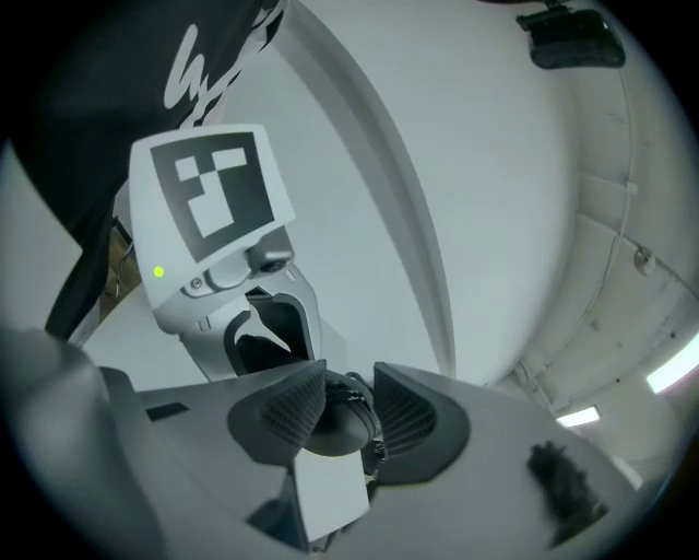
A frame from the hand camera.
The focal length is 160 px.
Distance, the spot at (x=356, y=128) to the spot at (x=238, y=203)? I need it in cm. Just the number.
70.0
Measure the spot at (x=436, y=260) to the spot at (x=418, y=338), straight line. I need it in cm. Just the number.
79.5
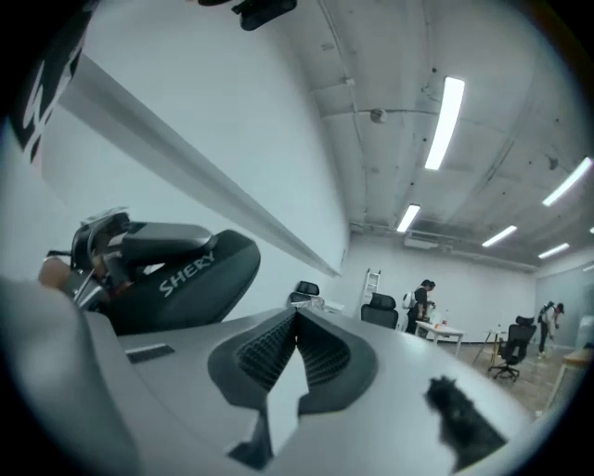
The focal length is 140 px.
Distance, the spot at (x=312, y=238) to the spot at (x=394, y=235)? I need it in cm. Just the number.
401.7
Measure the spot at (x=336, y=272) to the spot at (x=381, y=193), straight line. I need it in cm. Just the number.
231.3
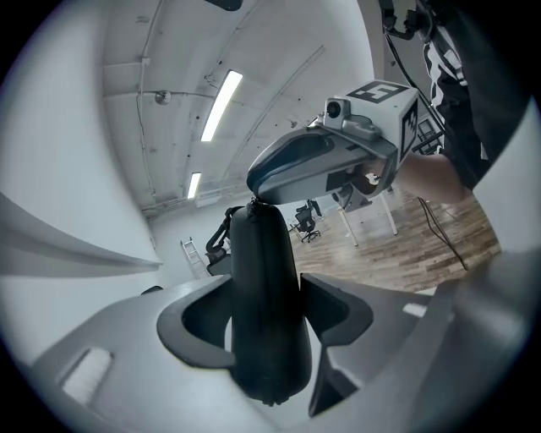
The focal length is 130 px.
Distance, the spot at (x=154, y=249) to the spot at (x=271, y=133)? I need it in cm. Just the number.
481.2
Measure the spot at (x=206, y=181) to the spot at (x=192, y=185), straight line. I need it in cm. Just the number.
127.9
